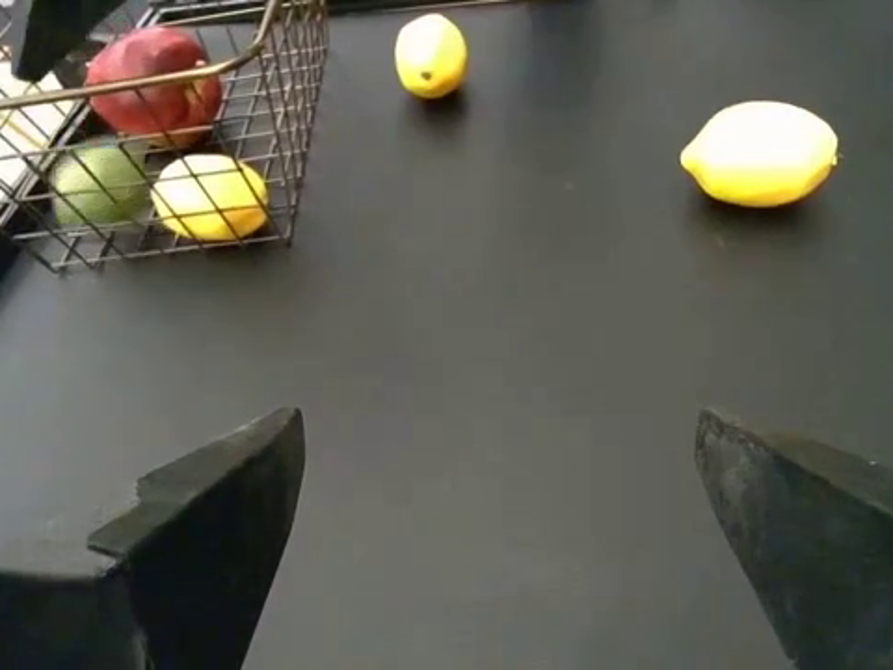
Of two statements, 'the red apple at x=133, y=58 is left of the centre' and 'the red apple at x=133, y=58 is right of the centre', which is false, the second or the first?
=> the second
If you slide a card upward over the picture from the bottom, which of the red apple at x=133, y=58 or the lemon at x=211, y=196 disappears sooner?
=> the lemon
